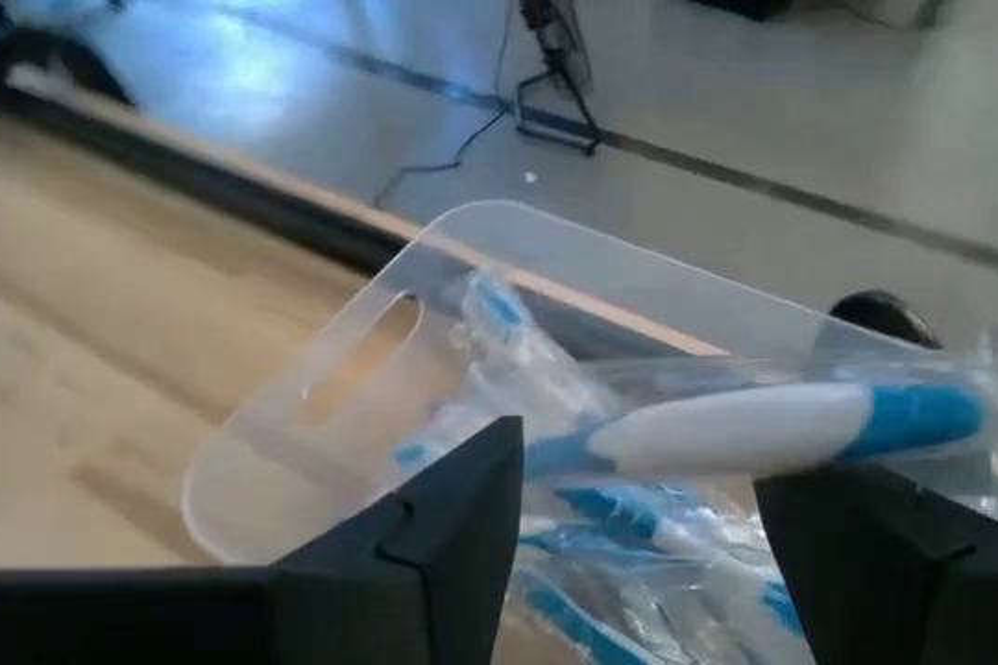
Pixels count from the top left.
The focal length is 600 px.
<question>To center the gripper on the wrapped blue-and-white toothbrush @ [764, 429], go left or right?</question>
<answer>Right.</answer>
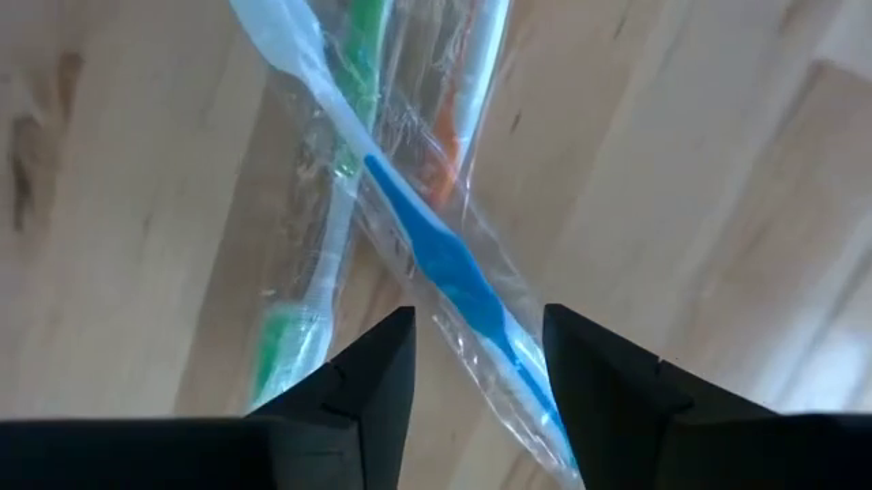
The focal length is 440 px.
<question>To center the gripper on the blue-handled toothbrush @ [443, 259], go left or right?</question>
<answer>Left.</answer>
